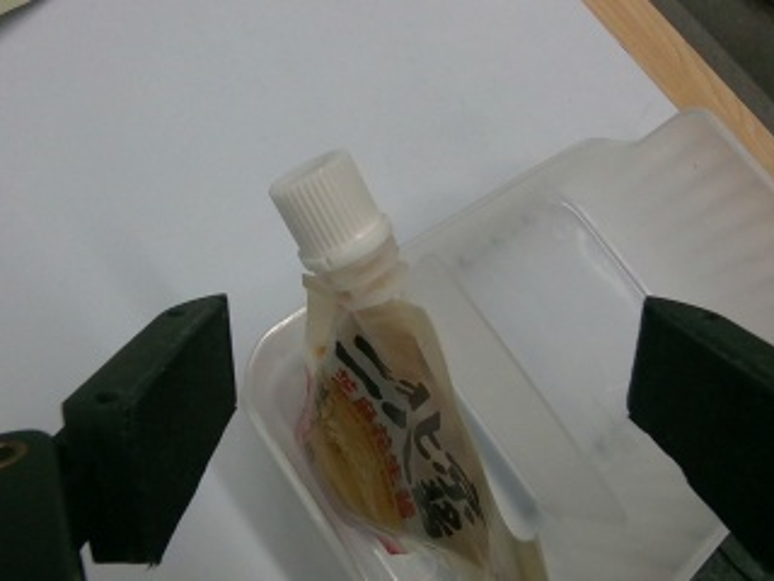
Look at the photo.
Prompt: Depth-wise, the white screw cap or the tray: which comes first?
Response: white screw cap

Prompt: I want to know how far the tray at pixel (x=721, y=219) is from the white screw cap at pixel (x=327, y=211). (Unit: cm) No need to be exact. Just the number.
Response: 24

